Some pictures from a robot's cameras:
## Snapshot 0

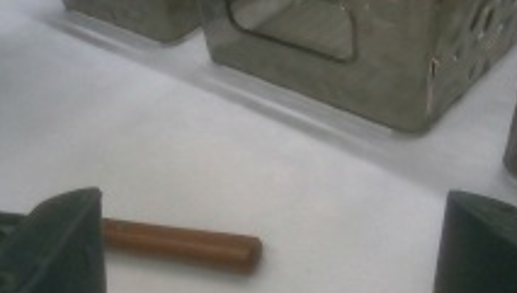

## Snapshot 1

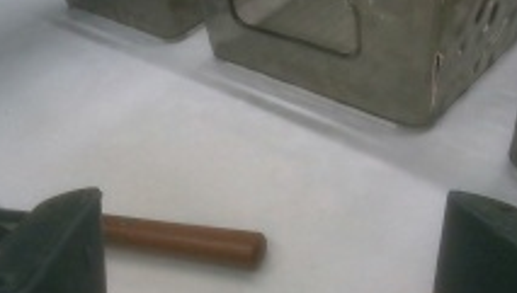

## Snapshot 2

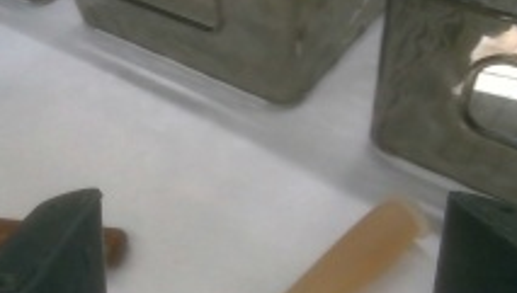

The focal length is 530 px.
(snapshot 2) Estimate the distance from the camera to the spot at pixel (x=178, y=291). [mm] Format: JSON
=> {"estimate_mm": 189}
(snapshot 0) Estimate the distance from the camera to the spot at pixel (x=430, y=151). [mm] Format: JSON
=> {"estimate_mm": 248}
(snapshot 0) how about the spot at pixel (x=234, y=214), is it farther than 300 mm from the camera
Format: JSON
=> {"estimate": false}
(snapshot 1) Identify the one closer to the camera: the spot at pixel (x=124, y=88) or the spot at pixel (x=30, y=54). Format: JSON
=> {"estimate": "spot at pixel (x=124, y=88)"}
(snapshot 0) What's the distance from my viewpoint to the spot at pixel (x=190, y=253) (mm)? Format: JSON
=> {"estimate_mm": 208}
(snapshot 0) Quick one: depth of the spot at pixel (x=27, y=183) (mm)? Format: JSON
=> {"estimate_mm": 275}
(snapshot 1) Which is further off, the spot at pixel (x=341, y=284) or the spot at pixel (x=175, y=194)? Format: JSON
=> {"estimate": "spot at pixel (x=175, y=194)"}
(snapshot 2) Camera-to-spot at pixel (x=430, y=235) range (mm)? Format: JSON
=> {"estimate_mm": 196}
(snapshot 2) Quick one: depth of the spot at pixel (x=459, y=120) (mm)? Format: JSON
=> {"estimate_mm": 185}
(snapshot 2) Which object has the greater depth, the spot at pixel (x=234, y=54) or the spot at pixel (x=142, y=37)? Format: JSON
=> {"estimate": "spot at pixel (x=142, y=37)"}
